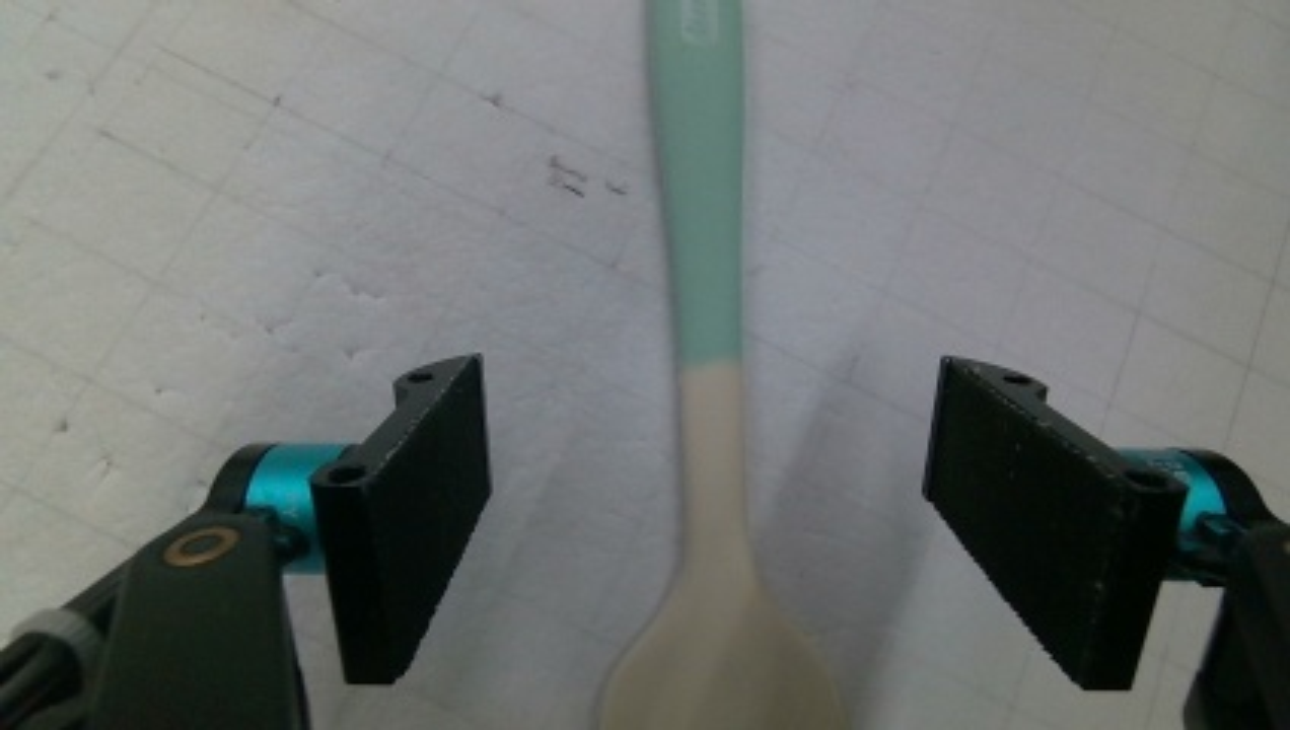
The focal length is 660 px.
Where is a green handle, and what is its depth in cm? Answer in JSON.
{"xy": [686, 162], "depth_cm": 12.5}
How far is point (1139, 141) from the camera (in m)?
0.135
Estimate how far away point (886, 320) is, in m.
0.124
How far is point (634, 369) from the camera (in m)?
0.119
